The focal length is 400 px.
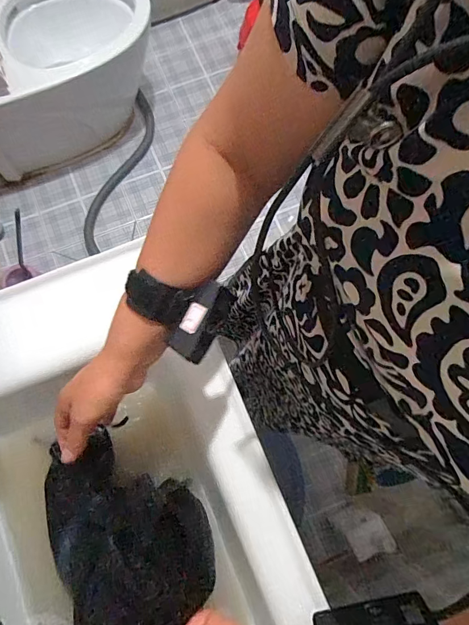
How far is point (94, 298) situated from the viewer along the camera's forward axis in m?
0.52

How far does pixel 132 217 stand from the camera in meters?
1.35

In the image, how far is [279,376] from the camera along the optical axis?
22.22 inches

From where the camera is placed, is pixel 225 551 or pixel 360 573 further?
pixel 360 573

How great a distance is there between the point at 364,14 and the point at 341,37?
0.047ft

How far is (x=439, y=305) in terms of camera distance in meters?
0.23

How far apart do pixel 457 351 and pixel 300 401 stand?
1.037ft

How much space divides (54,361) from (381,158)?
442 mm

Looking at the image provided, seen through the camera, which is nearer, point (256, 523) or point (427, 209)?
point (427, 209)

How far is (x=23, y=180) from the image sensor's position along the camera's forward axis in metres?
1.29

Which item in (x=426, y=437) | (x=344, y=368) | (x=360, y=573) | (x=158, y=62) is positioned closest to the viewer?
(x=426, y=437)

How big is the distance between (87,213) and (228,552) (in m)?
1.16

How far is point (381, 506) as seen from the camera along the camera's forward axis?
3.996 feet

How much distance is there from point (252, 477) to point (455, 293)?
35.2 centimetres

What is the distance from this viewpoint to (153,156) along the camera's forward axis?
1.40 metres

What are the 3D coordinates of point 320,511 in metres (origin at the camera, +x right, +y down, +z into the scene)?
(0.232, 0.574, 1.254)

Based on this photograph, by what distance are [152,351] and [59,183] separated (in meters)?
1.21

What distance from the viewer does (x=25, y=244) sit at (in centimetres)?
125.7

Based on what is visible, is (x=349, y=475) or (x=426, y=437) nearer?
(x=426, y=437)

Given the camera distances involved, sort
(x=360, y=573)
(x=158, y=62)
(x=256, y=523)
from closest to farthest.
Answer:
(x=256, y=523)
(x=360, y=573)
(x=158, y=62)

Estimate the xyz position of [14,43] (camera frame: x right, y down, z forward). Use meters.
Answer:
(-0.704, -0.860, 1.144)

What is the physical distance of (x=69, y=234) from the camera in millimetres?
1308

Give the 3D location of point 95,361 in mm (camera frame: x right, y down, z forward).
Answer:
(-135, 46, 367)
